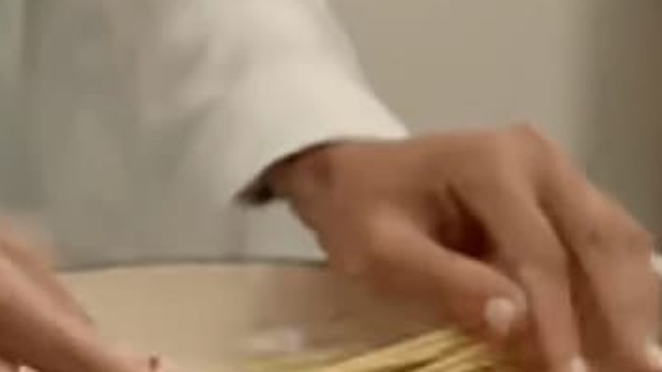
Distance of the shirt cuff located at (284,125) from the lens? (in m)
The range from the camera to the shirt cuff located at (284,125) is 1.44 m.

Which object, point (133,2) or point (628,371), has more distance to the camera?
Checking point (133,2) against point (628,371), the farther from the camera turns out to be point (133,2).

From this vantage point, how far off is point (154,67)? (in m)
Relative to the camera, point (154,67) sits at a depth of 1.52 m.

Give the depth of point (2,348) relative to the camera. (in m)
Point (2,348) appears at a camera distance of 1.19 m.

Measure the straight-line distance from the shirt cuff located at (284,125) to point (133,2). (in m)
Measured in 3D, the distance from the shirt cuff located at (284,125) to point (133,2) is 0.13 m.

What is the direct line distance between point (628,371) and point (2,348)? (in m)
From point (628,371) to point (2,348) it is 0.22 m.

